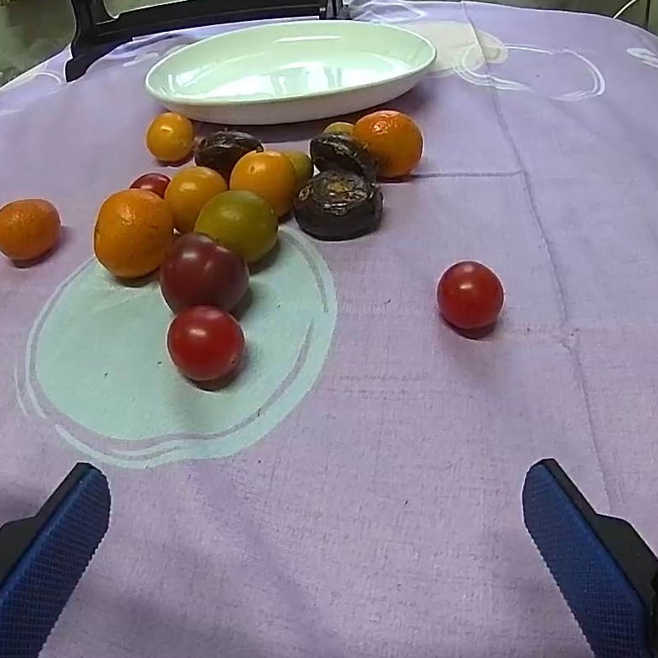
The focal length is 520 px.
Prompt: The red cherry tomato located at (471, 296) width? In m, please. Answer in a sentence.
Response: The width across the red cherry tomato located at (471, 296) works out to 0.027 m.

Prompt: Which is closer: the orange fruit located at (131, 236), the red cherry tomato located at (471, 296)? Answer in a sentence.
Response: Between the red cherry tomato located at (471, 296) and the orange fruit located at (131, 236), the nearer to the camera turns out to be the red cherry tomato.

